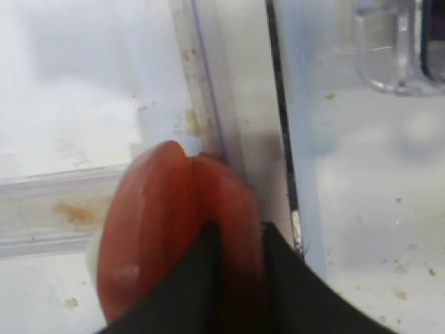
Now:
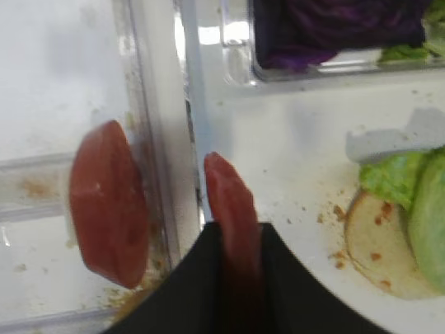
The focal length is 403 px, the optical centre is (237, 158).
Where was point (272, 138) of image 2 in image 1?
[415, 149]
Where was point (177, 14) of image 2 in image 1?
out of view
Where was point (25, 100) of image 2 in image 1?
[48, 96]
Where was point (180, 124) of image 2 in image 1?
[269, 131]
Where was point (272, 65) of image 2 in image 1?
[432, 32]
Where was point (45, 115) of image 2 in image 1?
[77, 116]
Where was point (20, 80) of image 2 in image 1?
[37, 68]
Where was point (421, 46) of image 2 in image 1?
out of view
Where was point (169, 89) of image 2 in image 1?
[250, 75]
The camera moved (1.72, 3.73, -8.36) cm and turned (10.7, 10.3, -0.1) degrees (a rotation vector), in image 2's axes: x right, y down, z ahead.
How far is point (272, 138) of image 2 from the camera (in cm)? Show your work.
Match in image 1: (415, 149)
Lens distortion: small
Corrected for the turn = (415, 149) rotated by (-10.7, -10.3, 0.1) degrees = (335, 224)
Shift in y = 224 - 138 = 86 px
Pixels from centre = 224 - 158 = 66 px
Depth = (focal length * move down - pixels from centre * move ahead) / shift = (403 * 3.73 - 66 * (-8.36)) / 86 = (1503.19 - (-551.76)) / 86 = 2054.95 / 86 = 23.9 cm
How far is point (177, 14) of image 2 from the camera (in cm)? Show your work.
Match in image 1: out of view, so can't triangulate
Depth ~ 22.5 cm
